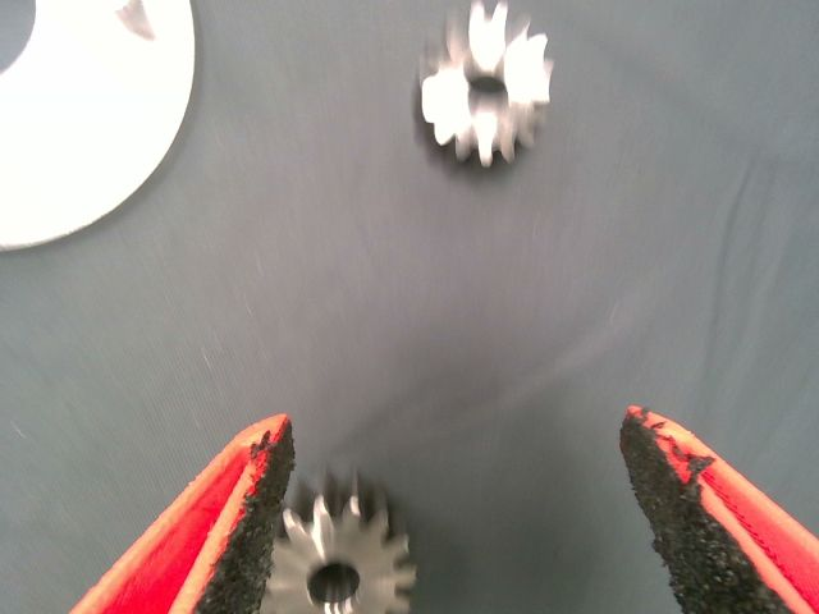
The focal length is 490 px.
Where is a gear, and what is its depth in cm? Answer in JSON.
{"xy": [484, 92], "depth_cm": 17.4}
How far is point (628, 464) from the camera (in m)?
0.09
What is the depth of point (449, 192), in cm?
17.6
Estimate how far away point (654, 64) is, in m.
0.19
